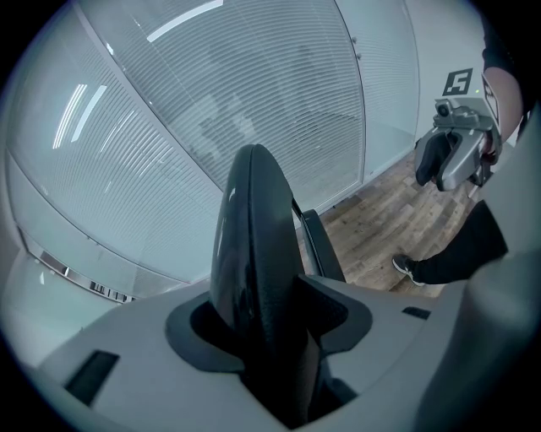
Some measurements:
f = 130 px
I want to know how far the point at (x=210, y=166) is from the camera.

Close to 60.8 cm.

From where the camera sits, does the point at (x=324, y=166) lie nearer than the point at (x=323, y=191)? True or false?

True.

Next, the distance between the point at (x=162, y=198) and the point at (x=334, y=189).

Close to 132.1 cm.

distance from camera to the point at (x=334, y=189)?

111.2 cm or so.

What is the depth value of the point at (x=162, y=198)?

Around 59.8 cm.

Please compute the straight-line distance between the point at (x=323, y=191) and the point at (x=324, y=166).

roughly 25.9 cm

